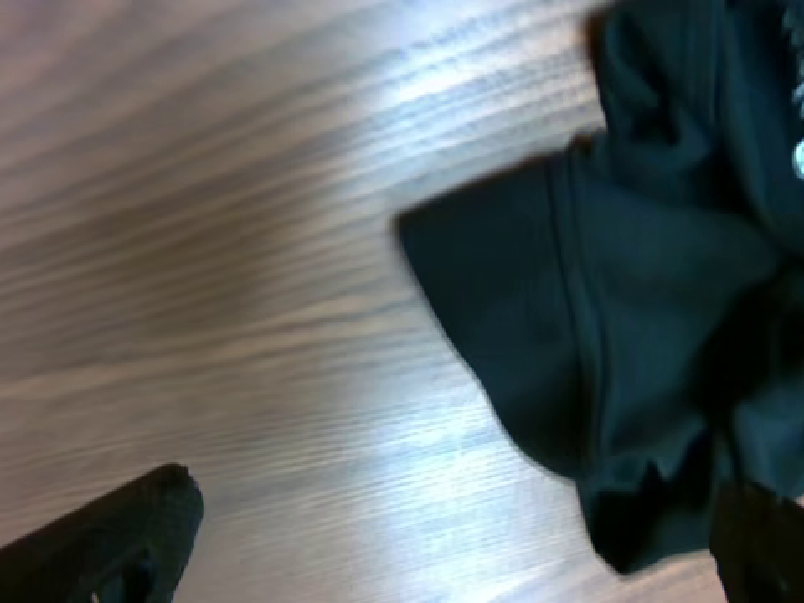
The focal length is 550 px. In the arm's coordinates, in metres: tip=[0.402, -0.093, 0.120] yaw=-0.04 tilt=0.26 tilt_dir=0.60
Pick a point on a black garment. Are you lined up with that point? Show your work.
Black garment: at (712, 315)
Where the gripper would land: (386, 292)
Offset right in the picture ≈ 0.121 m
Offset up in the picture ≈ -0.005 m
Picture right, in the arm's axes = (cos(yaw), sin(yaw)) = (cos(-0.04), sin(-0.04)) = (0.999, -0.040)
Picture up, in the arm's axes = (-sin(yaw), cos(yaw)) = (0.040, 0.999)
Move = offset right * picture right + offset up * picture up = 0.121 * (0.999, -0.040) + (-0.005) * (0.040, 0.999) = (0.121, -0.010) m
Target = tip + move = (0.402, -0.093) + (0.121, -0.010) = (0.523, -0.103) m
Distance to move = sqrt(0.121^2 + (-0.010)^2) = 0.121 m
Lined up (within 0.02 m)? 0.121 >= 0.02, so no
